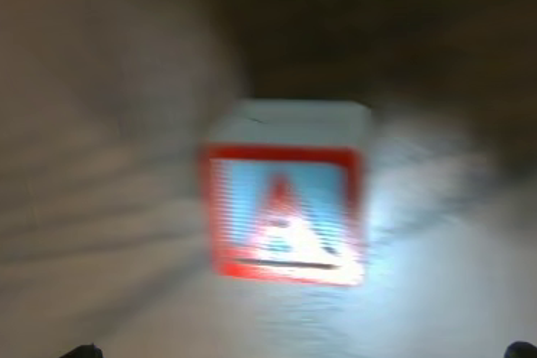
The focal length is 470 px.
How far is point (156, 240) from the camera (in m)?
0.135
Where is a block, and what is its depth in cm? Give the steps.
Location: (283, 159)
Endpoints: (206, 188), (362, 194)
Apparent size = √((362 − 206)² + (194 − 188)²) = 156 px
Physical size ≈ 3.0 cm
Distance = focal length × physical size / apparent size = 470 × 3.0 / 156 = 9.0 cm
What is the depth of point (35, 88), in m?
0.120
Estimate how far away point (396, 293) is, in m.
0.130
